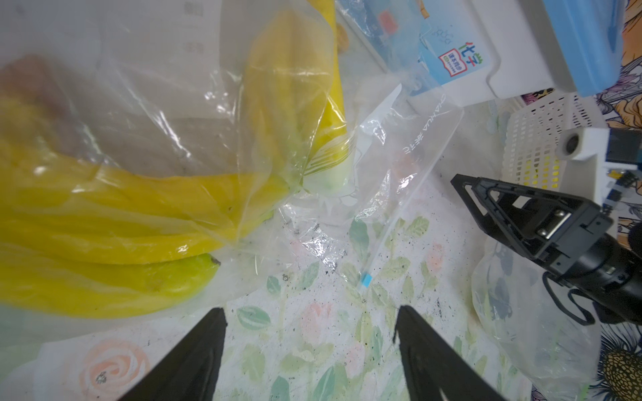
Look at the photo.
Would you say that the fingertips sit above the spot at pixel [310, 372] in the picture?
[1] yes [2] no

1

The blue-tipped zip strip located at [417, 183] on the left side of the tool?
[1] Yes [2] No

2

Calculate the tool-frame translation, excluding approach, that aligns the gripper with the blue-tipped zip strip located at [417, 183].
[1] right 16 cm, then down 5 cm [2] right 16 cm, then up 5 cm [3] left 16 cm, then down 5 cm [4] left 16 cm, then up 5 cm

1

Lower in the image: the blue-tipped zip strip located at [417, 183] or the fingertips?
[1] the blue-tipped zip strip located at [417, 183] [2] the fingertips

2

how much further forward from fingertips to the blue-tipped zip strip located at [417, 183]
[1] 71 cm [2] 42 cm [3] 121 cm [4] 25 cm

4

